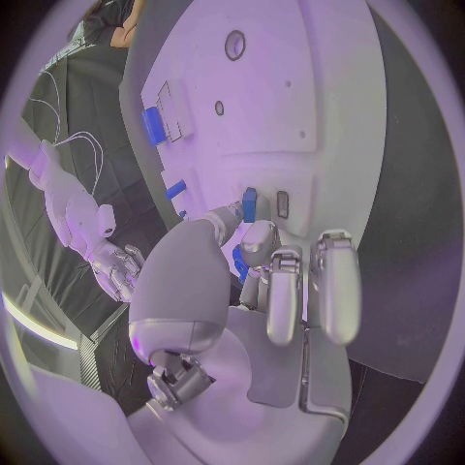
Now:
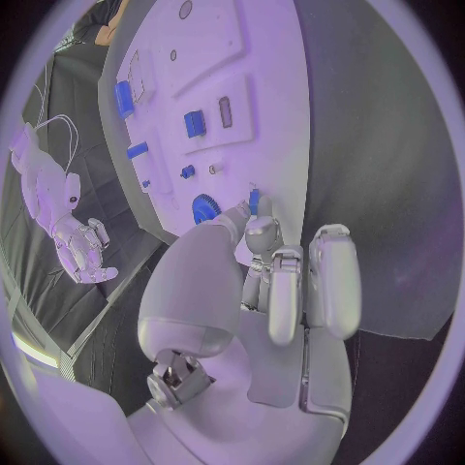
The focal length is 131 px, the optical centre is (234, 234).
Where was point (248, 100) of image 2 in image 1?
[309, 205]
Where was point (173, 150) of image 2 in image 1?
[216, 200]
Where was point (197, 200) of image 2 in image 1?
[239, 250]
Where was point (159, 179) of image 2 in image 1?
[198, 216]
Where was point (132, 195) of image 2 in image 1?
[162, 205]
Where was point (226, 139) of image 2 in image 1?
[279, 225]
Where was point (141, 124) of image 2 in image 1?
[176, 157]
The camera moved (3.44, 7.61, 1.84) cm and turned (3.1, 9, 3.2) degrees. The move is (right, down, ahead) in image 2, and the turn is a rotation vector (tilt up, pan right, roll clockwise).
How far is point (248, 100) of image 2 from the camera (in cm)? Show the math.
Same point in image 1: (309, 205)
Lens distortion: too large to triangulate
Estimated depth ≈ 9.1 cm
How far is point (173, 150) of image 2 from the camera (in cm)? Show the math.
Same point in image 1: (216, 200)
Lens distortion: too large to triangulate
Estimated depth ≈ 17.6 cm
